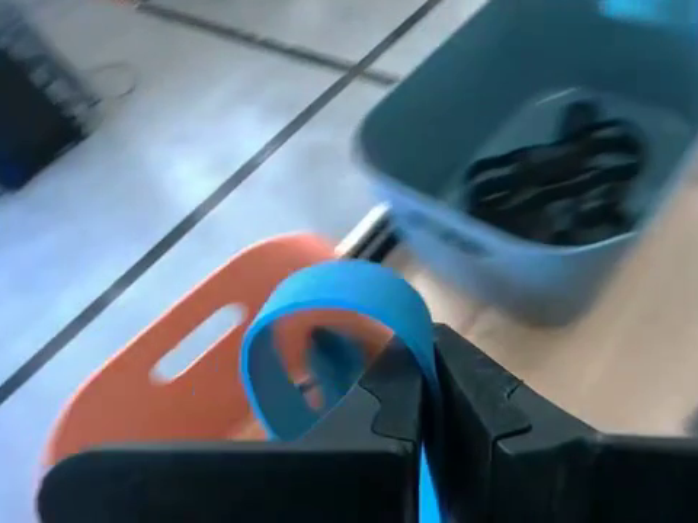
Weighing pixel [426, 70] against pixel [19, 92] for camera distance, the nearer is pixel [426, 70].
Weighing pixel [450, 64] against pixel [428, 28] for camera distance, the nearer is pixel [450, 64].
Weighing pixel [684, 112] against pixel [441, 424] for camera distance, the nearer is pixel [441, 424].
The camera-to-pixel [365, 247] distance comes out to 396mm.
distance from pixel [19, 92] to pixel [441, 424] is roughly 2790mm
